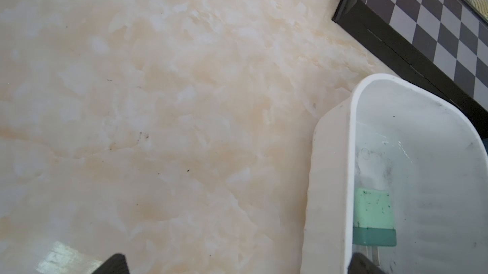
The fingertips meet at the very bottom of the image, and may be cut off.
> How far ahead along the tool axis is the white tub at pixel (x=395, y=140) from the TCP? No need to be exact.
around 6 in
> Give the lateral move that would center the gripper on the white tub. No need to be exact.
7 in right
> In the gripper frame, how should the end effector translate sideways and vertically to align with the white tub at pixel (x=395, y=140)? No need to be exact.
7 in right / 1 in down
